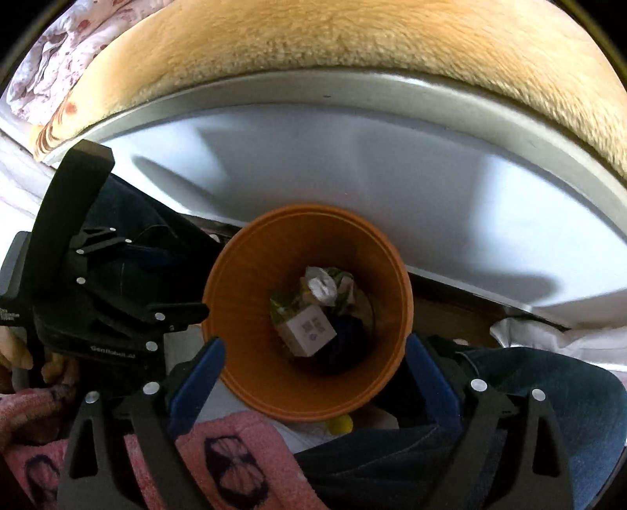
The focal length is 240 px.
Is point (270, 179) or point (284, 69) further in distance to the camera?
point (270, 179)

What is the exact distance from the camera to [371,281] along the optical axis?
353mm

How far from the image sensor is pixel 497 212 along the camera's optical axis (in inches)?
5.94

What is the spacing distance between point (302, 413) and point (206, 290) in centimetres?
17.7

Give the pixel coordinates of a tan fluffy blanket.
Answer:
(353, 43)

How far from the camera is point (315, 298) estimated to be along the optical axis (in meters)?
0.354

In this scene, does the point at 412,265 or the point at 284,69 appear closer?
the point at 284,69

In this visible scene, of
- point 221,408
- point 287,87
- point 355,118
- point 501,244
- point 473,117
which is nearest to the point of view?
point 473,117

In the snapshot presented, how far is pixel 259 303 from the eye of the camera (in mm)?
375

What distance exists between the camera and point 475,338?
0.425 metres

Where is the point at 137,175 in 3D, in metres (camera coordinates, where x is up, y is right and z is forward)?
(0.187, -0.346, 0.344)

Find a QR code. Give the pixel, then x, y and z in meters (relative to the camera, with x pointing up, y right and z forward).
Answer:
(307, 332), at (-0.090, -0.013, 0.357)

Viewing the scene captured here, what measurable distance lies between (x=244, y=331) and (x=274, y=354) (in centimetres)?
7.5

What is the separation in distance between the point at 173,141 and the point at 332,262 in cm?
29.9

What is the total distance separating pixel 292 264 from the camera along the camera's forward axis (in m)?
0.385

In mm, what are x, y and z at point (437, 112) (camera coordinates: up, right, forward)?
(72, 55, 80)

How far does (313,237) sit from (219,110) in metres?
0.211

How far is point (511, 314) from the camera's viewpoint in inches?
15.43

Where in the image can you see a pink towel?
(235, 463)

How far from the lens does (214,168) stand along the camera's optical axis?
0.858 ft
